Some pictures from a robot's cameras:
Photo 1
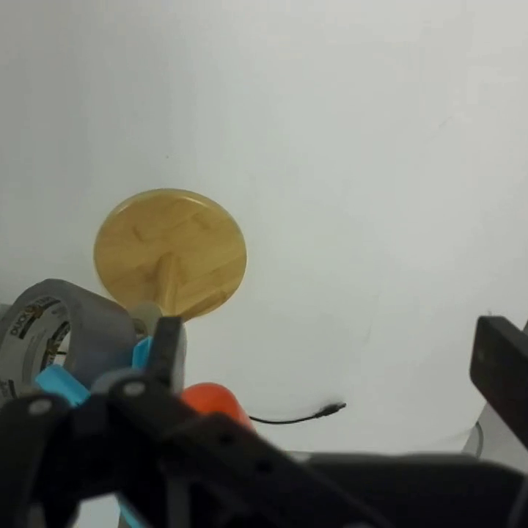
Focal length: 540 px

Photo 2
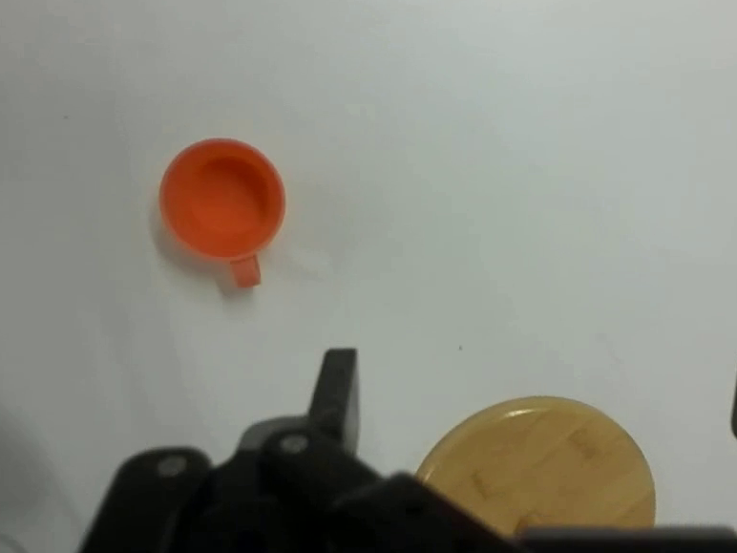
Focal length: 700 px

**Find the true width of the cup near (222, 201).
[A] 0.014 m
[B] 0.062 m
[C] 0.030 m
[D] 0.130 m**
[B] 0.062 m

